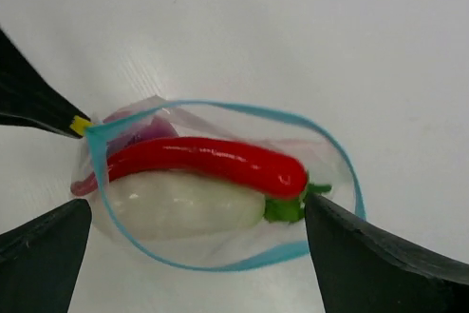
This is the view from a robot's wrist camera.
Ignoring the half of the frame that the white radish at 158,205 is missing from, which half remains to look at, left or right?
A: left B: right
A
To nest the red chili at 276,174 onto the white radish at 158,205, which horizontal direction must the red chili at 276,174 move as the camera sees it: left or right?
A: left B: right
A
